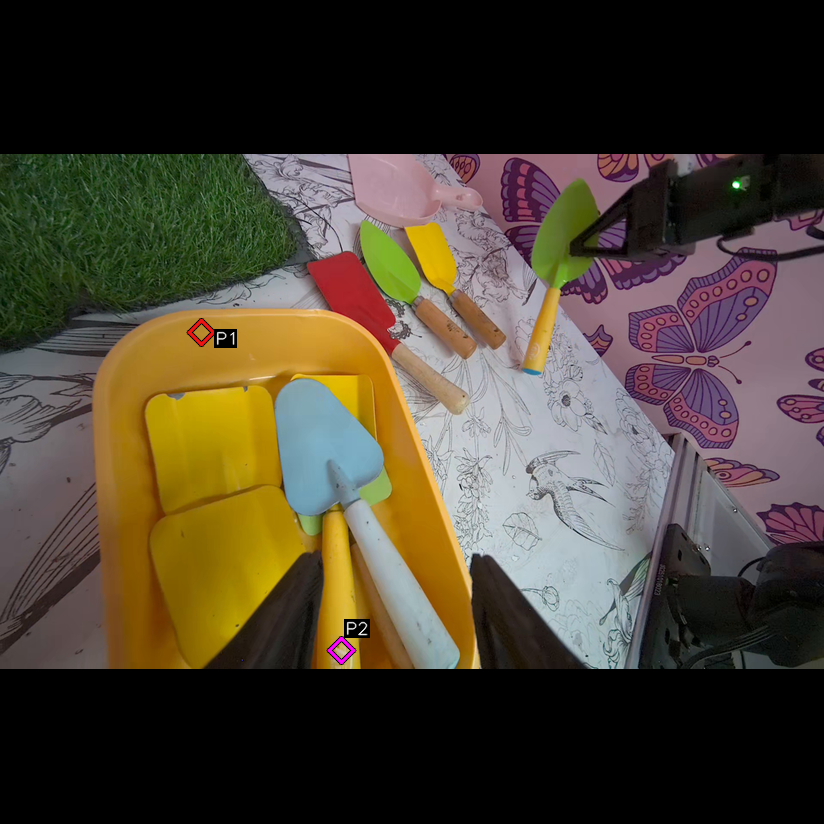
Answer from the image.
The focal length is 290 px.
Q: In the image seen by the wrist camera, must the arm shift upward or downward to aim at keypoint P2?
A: down
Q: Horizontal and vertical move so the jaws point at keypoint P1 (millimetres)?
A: 119 left / 47 up
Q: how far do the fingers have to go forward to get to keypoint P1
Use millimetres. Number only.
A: 113
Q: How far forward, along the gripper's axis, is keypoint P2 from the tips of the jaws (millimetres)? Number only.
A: 22
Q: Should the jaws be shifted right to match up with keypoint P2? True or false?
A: False
